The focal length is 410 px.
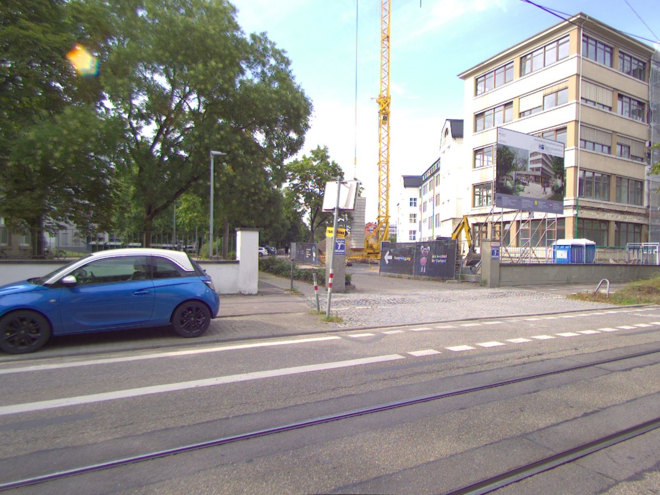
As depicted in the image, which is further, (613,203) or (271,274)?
(613,203)

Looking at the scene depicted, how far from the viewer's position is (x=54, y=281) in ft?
20.7

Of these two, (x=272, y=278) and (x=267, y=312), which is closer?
(x=267, y=312)

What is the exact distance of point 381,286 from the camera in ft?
49.7

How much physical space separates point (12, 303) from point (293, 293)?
281 inches

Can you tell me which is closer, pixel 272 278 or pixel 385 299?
pixel 385 299

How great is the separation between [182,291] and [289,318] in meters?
2.41

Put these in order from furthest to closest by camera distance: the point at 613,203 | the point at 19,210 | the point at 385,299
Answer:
the point at 613,203 → the point at 19,210 → the point at 385,299

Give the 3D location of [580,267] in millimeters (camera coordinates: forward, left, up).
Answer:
(20071, -12805, -964)

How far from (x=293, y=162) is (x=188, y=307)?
35.0m

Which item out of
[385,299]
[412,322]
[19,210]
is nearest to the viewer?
[412,322]

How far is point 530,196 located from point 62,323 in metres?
19.1

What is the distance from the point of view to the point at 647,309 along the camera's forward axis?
36.7 feet

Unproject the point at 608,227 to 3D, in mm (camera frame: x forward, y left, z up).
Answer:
(36930, -26261, 1850)

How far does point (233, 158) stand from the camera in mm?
17112

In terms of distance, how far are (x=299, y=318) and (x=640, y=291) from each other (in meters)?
14.7

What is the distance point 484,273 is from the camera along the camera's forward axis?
17.0 metres

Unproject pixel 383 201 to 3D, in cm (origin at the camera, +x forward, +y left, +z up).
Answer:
(4196, -559, 457)

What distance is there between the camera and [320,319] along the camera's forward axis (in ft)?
28.4

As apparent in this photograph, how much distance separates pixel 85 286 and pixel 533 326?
8.16 meters

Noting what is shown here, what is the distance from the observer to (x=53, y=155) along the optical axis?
48.4 ft

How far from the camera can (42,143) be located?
47.8ft

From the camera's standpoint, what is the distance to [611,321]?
8.67 metres
